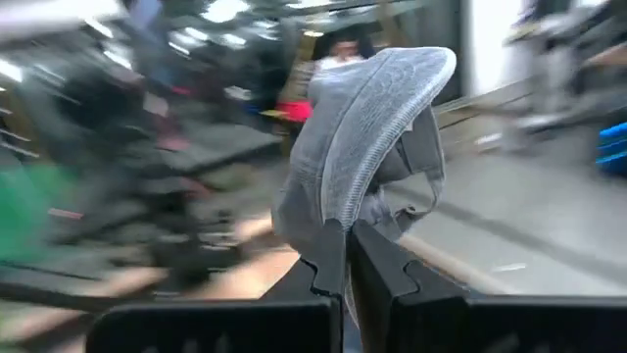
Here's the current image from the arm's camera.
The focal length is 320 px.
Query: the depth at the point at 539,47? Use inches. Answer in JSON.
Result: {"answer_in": 137.0}
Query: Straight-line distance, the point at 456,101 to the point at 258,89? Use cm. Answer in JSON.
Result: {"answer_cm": 301.7}
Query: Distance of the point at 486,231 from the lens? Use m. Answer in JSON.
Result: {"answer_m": 2.134}
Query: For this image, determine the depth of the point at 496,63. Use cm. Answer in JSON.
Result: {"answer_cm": 414.8}
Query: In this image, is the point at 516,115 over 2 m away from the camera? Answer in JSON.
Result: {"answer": true}
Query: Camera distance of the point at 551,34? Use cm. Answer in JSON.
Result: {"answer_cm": 328.6}
